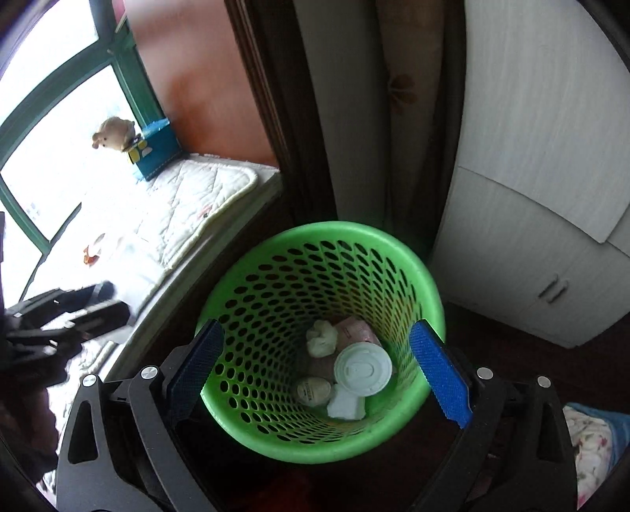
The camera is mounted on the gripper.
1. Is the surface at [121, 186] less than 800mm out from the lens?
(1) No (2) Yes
(2) Yes
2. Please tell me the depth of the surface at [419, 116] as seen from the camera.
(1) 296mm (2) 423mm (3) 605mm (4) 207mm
(2) 423mm
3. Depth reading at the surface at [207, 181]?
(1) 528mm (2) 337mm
(2) 337mm
